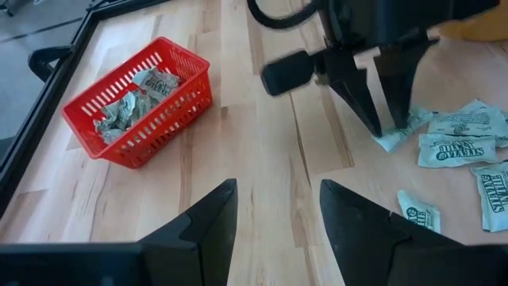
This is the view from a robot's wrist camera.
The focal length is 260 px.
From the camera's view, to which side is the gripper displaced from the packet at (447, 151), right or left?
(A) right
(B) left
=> (B)
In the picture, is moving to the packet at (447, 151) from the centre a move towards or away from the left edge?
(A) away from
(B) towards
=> (A)
